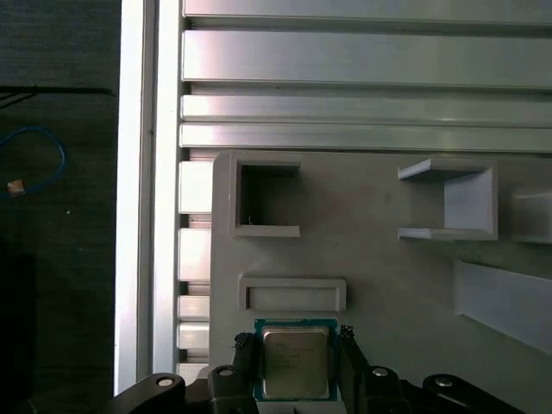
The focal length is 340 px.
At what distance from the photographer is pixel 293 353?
0.492ft

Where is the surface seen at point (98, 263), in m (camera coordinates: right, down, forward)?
(-0.541, 0.159, 1.043)

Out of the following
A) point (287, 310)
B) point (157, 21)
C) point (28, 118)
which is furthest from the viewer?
point (28, 118)

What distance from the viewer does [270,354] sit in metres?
0.150

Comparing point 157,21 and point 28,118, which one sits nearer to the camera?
point 157,21

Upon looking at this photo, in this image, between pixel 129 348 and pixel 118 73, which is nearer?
pixel 129 348

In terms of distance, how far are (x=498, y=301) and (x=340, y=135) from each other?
120 mm

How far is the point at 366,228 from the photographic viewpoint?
0.647 feet

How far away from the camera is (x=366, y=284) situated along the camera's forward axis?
0.196 m

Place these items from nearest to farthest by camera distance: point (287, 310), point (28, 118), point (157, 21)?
point (287, 310), point (157, 21), point (28, 118)

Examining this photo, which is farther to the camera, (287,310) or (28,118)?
(28,118)

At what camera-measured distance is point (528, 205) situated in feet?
0.619

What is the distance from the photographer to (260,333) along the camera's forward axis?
0.152 meters

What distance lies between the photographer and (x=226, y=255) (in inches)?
7.71

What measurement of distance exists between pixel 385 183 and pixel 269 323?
0.104 metres

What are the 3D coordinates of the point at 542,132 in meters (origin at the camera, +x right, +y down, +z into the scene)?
(0.164, -0.049, 0.208)

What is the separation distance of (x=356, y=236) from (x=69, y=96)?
1174 millimetres

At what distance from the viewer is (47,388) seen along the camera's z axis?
40.45 inches

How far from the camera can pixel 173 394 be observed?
10.1 centimetres

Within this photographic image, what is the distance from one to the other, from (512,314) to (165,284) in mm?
180

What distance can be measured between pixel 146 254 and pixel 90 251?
97.8 cm

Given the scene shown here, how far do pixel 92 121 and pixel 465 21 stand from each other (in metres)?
1.109

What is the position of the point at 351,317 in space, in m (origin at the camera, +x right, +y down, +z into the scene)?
(0.044, 0.061, 0.196)
